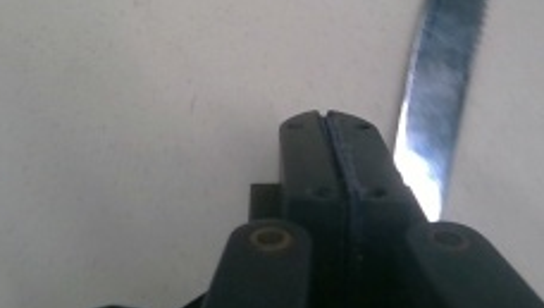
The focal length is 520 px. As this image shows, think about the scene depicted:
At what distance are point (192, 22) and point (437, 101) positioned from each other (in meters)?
0.066

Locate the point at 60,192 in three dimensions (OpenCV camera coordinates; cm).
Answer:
(-5.3, 0.9, 13.1)

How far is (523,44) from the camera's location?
12.8 centimetres

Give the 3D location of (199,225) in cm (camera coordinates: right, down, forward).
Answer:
(-1.8, 1.7, 12.8)

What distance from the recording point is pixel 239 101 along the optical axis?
0.429 ft

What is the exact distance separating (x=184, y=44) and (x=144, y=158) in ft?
0.103

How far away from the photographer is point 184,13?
0.135 metres

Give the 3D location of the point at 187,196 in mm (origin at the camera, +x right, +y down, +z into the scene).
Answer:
(-21, 10, 129)

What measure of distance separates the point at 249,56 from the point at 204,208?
4.0 centimetres

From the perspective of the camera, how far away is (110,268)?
128mm

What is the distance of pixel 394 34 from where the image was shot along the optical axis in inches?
5.12

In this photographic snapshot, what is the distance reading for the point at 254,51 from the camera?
0.434 feet

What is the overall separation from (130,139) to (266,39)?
4.3 centimetres

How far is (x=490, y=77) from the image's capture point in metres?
0.127

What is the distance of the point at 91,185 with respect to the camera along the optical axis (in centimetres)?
13.1

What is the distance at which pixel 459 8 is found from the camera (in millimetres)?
130

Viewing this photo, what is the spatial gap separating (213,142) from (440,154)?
0.056 metres
